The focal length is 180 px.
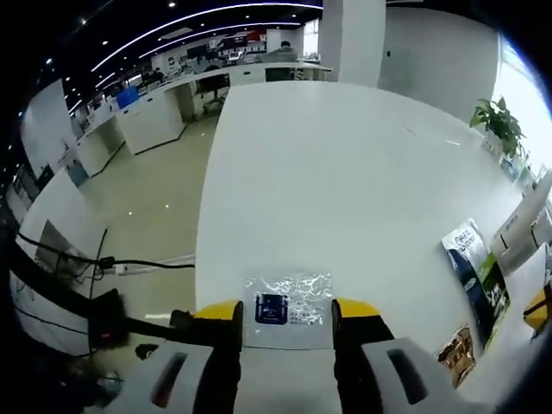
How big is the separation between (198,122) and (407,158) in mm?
2729

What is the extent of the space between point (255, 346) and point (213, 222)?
11.5 cm

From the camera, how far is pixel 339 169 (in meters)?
0.214

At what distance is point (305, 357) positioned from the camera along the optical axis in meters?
0.095

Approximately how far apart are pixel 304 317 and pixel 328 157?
0.195 m

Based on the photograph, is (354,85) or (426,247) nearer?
(426,247)

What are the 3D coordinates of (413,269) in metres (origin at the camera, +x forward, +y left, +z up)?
(0.129, -0.117, -0.046)

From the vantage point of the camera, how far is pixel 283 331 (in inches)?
4.22

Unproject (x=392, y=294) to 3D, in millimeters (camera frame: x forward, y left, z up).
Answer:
(119, -86, -61)

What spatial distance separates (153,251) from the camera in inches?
37.23

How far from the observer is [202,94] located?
2.222 metres

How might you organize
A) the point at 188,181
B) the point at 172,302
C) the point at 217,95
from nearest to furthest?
the point at 172,302 → the point at 188,181 → the point at 217,95

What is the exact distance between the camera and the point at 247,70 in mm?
1447

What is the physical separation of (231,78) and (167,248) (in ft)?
5.836

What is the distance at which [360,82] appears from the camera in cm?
181.7

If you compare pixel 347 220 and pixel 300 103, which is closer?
pixel 347 220

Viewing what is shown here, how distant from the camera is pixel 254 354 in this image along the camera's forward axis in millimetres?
96

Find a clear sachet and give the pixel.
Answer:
[287,299]
